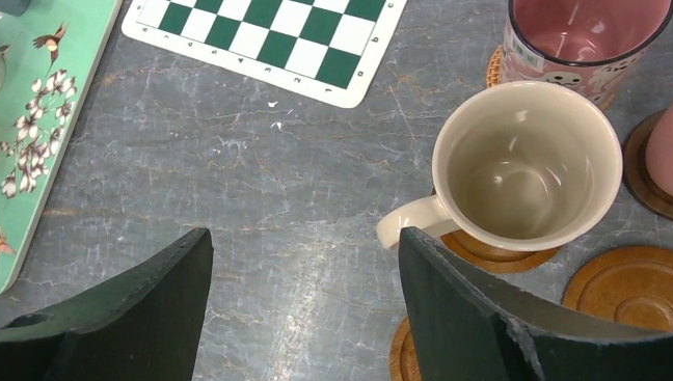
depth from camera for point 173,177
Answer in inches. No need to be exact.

19 inches

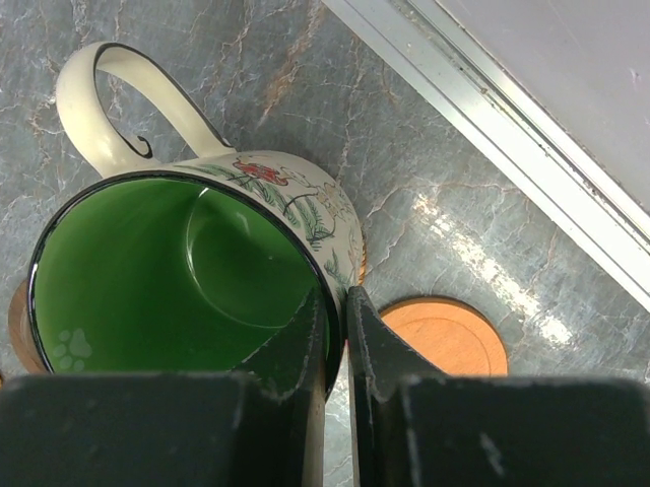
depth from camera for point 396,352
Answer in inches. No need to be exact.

3 inches

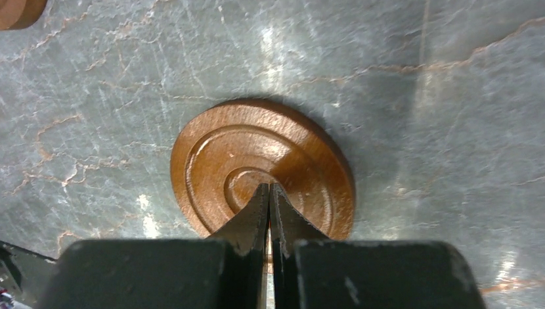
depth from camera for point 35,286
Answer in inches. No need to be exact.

14 inches

